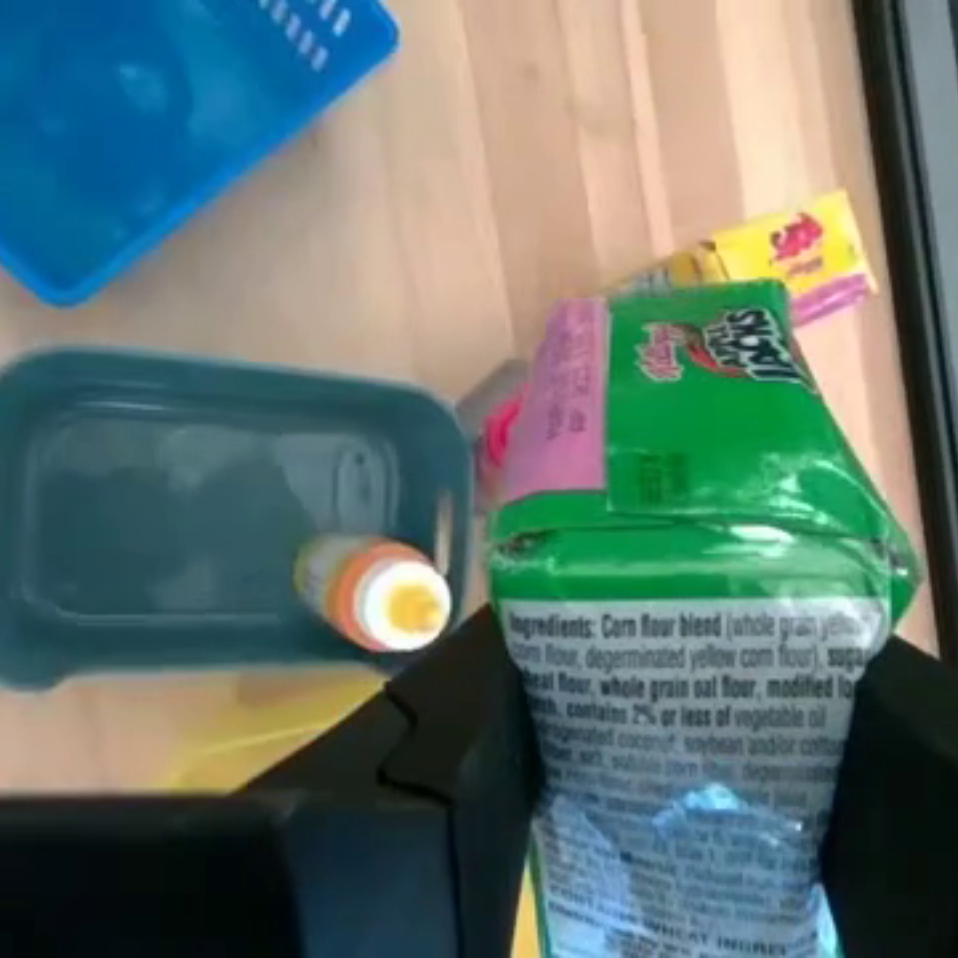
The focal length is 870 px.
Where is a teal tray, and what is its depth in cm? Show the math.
Pixel: (139, 506)
Edges: (210, 360), (210, 666)
Apparent span = 666 - 360 = 306 px
Real span ≈ 10.7 cm
Depth = focal length · real span / apparent span = 870 · 10.7 / 306 = 30.4 cm
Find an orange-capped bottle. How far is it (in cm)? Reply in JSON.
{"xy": [371, 592], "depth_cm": 26.0}
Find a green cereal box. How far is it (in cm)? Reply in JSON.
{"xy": [695, 506], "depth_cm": 8.2}
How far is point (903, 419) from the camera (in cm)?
50.2
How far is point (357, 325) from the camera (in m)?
0.356
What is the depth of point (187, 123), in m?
0.325
